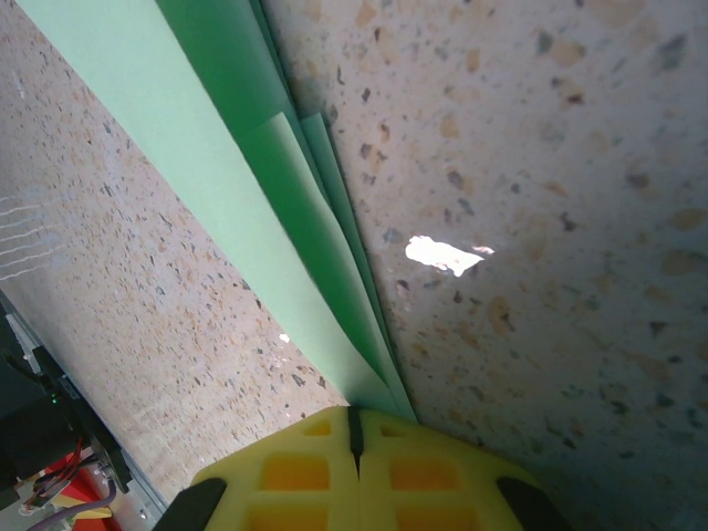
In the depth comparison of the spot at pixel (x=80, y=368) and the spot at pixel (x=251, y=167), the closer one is the spot at pixel (x=251, y=167).
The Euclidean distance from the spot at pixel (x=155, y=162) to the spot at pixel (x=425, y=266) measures 7.8 centimeters.
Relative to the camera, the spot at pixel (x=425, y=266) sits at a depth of 6.6 centimeters.
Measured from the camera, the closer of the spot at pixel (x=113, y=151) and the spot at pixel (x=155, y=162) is the spot at pixel (x=155, y=162).
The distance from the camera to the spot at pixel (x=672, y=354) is 4.7 centimeters.
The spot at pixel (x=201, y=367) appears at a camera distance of 15.1 centimeters.
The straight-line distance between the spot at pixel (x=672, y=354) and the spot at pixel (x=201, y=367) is 13.9 centimeters.
